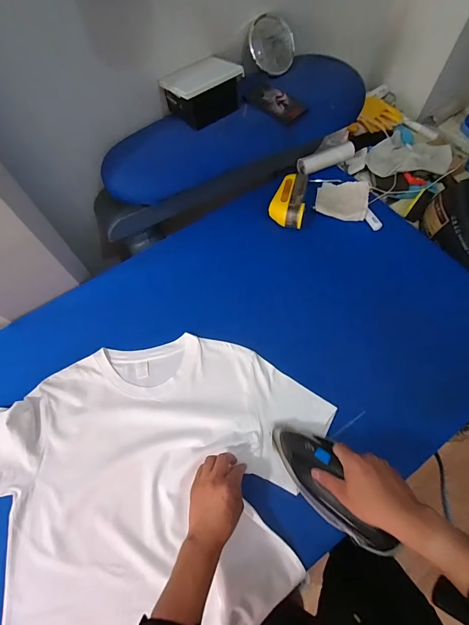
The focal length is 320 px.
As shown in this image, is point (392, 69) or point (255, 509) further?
point (392, 69)

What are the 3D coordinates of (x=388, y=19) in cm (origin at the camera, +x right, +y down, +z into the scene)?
(50.2, -95.5, 102.9)

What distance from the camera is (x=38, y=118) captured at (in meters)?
0.65

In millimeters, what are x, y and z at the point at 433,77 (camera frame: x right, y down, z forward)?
(671, -791, 1064)

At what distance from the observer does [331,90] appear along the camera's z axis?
780 millimetres

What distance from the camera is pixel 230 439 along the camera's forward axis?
0.61m

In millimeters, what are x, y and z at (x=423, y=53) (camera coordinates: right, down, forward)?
(622, -855, 1041)

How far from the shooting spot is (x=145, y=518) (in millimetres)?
572

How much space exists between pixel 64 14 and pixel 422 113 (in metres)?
1.18

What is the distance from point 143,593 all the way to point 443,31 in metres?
1.61

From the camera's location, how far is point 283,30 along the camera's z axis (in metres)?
0.77

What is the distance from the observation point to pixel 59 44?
22.95 inches

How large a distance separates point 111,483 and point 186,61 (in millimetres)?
898

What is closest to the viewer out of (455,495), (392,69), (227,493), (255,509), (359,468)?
(359,468)

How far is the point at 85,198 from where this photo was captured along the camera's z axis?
0.81 m

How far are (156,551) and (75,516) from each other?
6.51 inches

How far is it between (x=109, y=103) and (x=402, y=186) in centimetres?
84.9

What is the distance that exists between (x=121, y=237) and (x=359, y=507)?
0.72m

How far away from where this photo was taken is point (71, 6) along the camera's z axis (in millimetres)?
555

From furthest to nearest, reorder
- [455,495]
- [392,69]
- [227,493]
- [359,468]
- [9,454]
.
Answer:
[455,495] → [392,69] → [9,454] → [227,493] → [359,468]

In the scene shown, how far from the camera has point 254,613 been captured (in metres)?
0.50

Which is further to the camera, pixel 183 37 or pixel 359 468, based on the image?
pixel 183 37

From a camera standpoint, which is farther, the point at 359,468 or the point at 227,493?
the point at 227,493
